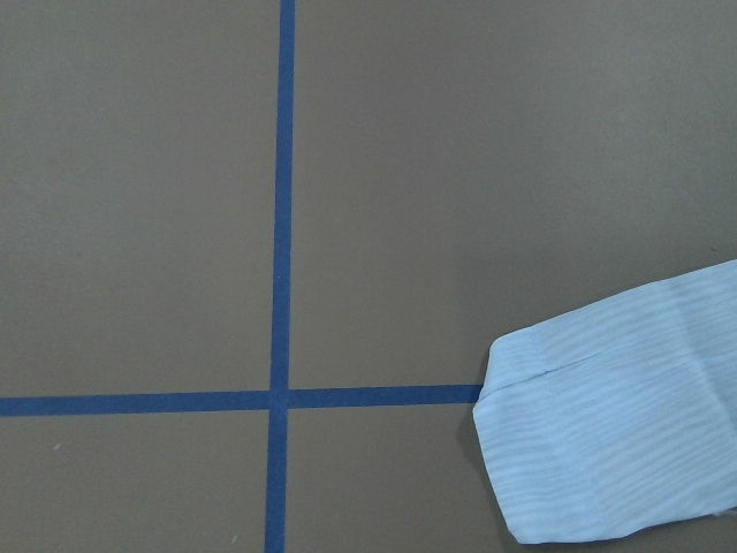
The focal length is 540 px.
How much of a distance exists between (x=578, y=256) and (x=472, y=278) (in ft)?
0.212

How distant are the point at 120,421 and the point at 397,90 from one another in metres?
0.252

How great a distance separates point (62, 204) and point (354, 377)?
197 mm

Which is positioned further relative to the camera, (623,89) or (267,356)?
(623,89)

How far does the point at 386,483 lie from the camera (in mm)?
274

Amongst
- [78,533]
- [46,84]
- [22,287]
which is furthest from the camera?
[46,84]

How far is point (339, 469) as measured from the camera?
10.85 inches

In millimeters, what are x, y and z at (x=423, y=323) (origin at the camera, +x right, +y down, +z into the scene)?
(30, 24, 299)

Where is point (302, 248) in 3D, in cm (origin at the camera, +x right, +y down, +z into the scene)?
(-3.8, -1.8, 30.9)

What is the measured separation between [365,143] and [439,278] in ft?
0.314

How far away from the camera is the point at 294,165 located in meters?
0.323

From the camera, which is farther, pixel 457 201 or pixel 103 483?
pixel 457 201

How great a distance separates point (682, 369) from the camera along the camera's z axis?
0.956 ft

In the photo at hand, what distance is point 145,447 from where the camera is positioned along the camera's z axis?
275mm

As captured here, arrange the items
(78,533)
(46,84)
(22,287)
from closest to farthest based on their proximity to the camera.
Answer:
(78,533) < (22,287) < (46,84)

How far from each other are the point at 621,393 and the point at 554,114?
0.175m

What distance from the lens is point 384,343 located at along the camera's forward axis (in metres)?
0.295

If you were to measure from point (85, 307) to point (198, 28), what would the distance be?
192 mm

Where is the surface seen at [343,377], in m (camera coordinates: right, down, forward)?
(-0.014, 0.053, 0.289)

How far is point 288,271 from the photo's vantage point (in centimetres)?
30.4

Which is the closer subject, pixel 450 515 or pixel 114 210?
pixel 450 515

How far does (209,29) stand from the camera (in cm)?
34.9

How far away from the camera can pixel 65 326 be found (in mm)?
291
